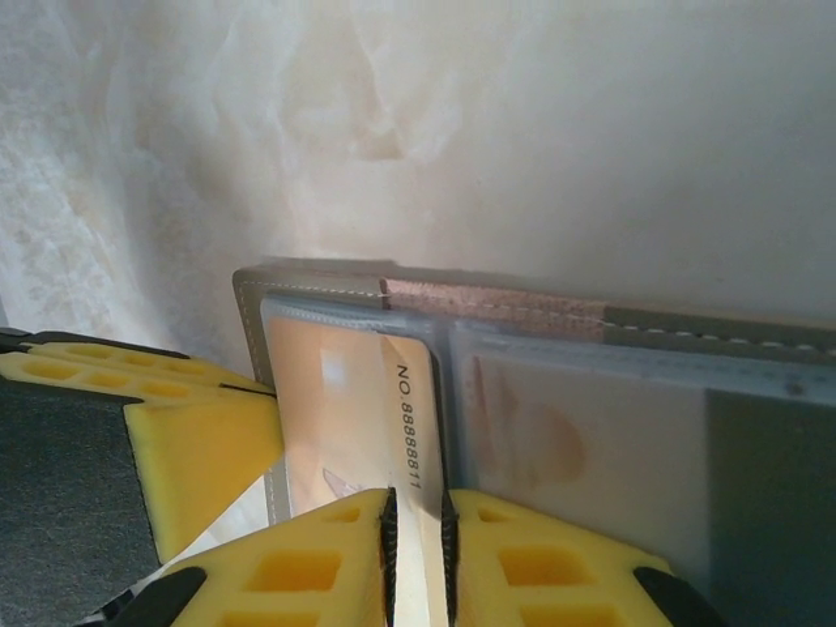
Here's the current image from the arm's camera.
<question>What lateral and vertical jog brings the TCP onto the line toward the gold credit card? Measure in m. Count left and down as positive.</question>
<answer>(0.014, -0.013)</answer>
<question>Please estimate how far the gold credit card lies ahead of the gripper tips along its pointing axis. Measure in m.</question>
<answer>0.022</answer>
